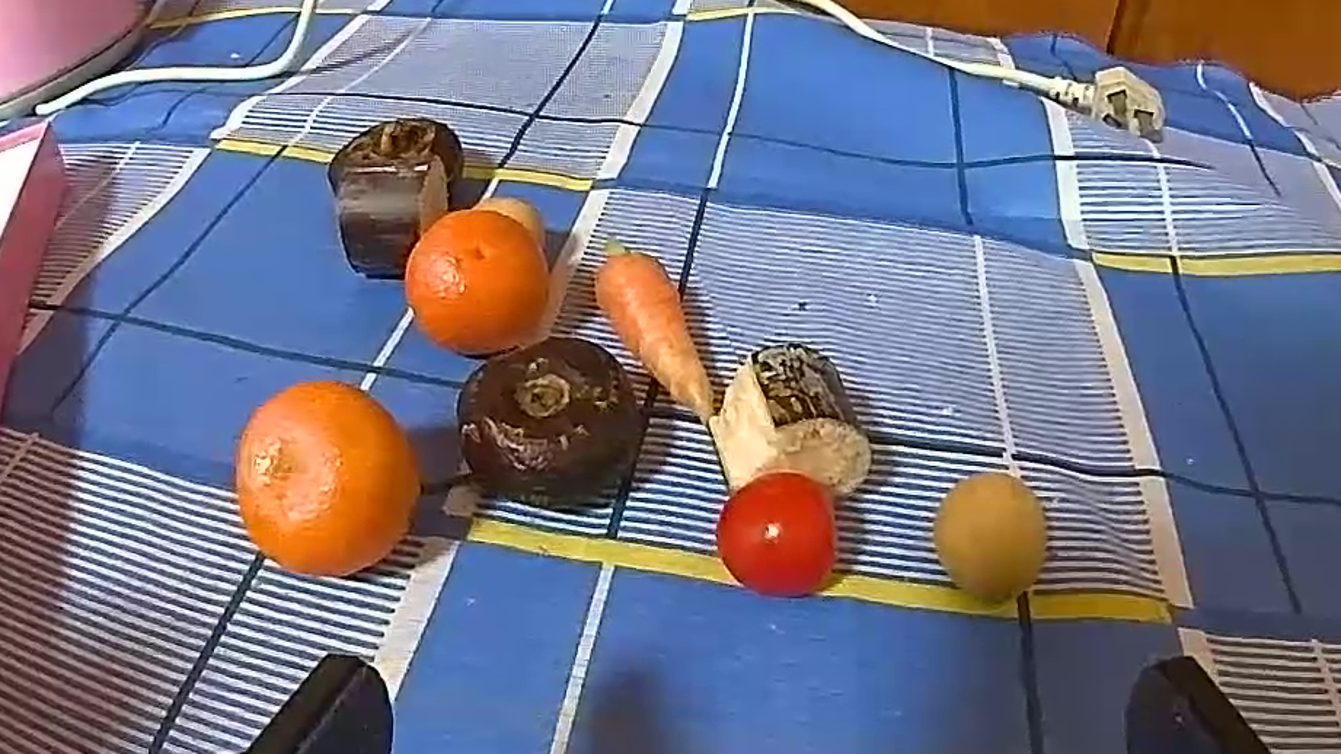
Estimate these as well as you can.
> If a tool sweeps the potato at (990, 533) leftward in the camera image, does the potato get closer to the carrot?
yes
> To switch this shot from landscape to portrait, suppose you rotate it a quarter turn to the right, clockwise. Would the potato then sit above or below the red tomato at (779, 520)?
below
